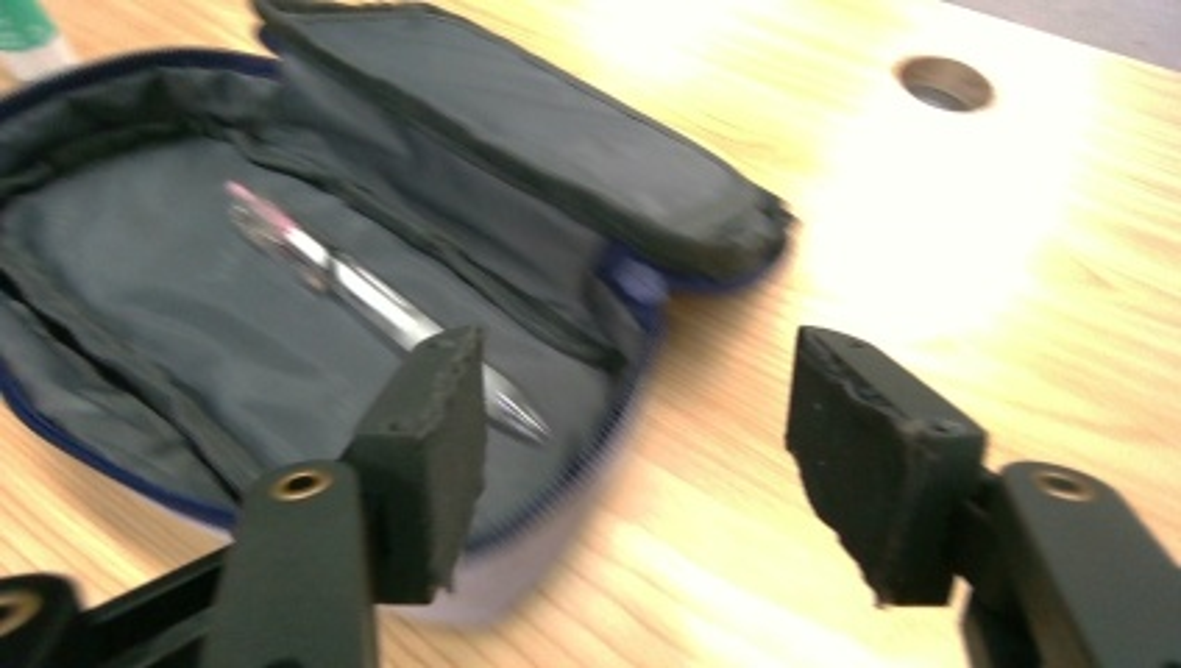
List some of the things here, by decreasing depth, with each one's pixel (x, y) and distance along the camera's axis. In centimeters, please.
- silver pen: [324, 268]; 20.3 cm
- gray pencil case: [143, 338]; 17.7 cm

